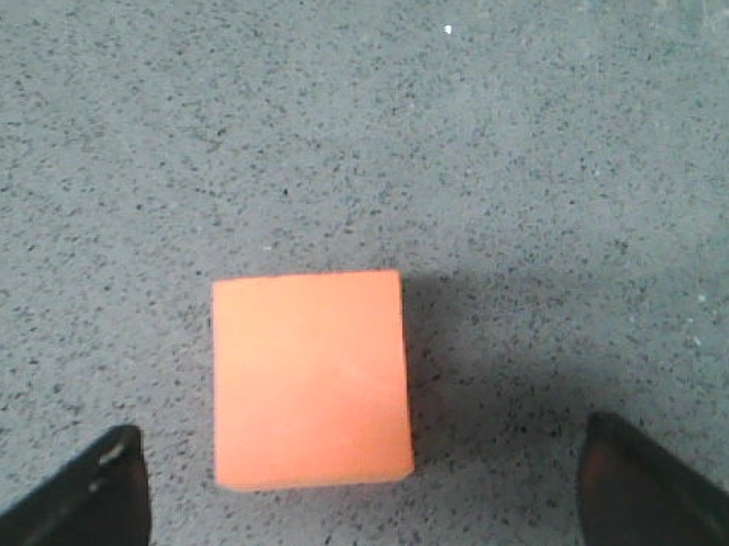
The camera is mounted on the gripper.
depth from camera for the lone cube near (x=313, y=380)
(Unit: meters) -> 0.225 m from the camera.
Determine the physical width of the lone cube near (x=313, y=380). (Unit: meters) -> It measures about 0.058 m.
